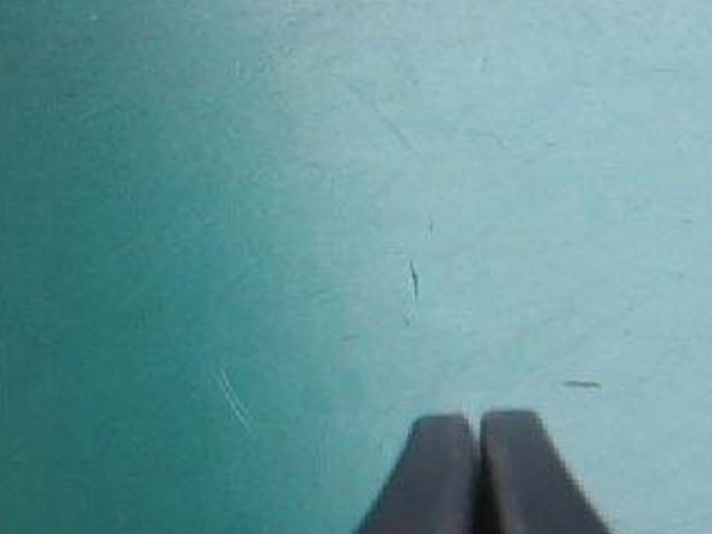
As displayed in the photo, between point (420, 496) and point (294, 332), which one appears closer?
point (420, 496)

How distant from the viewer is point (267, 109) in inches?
12.76

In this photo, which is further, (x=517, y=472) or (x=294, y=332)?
(x=294, y=332)

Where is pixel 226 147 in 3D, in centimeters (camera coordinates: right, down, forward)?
(-3.7, -3.4, 32.0)

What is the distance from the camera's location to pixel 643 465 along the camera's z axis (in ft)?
0.92

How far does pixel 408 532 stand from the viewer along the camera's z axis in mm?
92

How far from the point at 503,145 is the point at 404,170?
29 millimetres

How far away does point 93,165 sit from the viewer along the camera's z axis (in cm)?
32.1

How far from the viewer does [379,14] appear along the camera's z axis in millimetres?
334

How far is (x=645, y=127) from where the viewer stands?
31.4 cm

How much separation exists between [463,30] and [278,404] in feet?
0.41

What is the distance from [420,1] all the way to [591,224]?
3.50 inches

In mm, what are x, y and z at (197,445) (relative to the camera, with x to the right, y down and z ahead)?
(-39, 45, 289)

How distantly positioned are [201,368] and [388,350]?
4.8 cm

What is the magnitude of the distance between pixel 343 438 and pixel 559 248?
0.08 meters

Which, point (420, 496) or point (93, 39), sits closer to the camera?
point (420, 496)

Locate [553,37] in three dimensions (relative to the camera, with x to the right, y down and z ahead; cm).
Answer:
(5.9, -6.9, 32.7)

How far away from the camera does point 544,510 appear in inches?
3.67

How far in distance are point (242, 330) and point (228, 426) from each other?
0.084 feet

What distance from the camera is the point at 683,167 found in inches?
12.14

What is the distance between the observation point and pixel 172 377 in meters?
0.30
